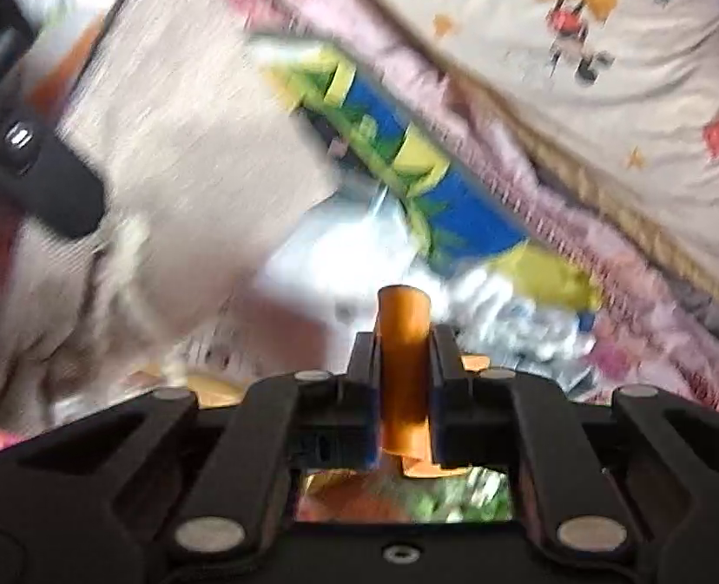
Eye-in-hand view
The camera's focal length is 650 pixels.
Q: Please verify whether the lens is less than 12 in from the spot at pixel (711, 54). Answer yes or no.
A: No
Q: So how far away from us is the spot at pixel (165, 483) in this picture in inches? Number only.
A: 3.1
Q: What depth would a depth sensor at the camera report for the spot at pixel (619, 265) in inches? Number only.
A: 21.4
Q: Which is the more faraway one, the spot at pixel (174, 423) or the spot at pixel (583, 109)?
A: spot at pixel (583, 109)
